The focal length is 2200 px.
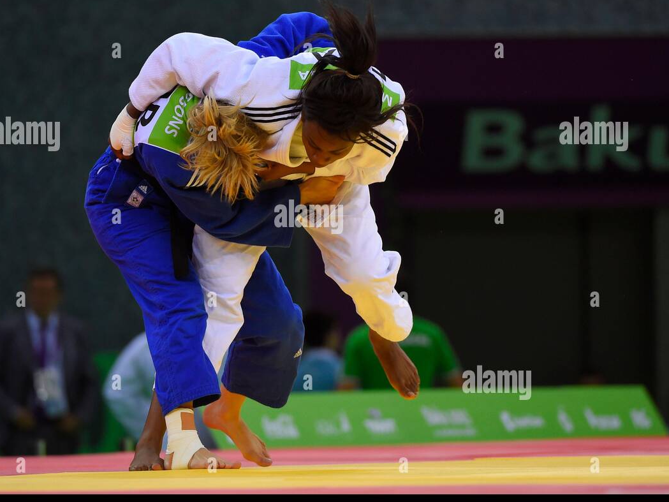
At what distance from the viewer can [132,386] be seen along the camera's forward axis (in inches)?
483

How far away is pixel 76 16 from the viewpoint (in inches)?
732

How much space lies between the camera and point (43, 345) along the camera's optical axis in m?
12.9

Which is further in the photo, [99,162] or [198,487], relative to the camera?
[99,162]

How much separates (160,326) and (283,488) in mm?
2191

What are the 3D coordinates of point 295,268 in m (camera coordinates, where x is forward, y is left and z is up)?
(18.84, 0.33, -0.15)

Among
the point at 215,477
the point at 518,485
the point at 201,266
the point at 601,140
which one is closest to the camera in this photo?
the point at 518,485

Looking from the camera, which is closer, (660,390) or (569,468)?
(569,468)

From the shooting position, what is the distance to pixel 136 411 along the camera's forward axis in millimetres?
12263

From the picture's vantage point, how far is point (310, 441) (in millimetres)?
11915

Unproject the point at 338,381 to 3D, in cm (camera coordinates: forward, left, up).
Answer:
(1367, -3, -81)

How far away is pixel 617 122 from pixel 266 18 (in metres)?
3.09

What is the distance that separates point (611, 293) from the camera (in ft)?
64.9

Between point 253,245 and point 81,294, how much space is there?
40.1 feet

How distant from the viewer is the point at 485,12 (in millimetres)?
19060

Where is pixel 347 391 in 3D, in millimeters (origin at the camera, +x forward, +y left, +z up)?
(12964, -75, -825)

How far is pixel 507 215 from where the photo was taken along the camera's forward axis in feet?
64.7

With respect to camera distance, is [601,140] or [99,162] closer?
[99,162]

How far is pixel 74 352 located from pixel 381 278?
6.56m

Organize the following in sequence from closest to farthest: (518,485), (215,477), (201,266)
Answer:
1. (518,485)
2. (215,477)
3. (201,266)

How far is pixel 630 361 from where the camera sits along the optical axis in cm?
1967

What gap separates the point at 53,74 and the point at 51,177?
886mm

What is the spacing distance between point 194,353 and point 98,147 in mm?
12857
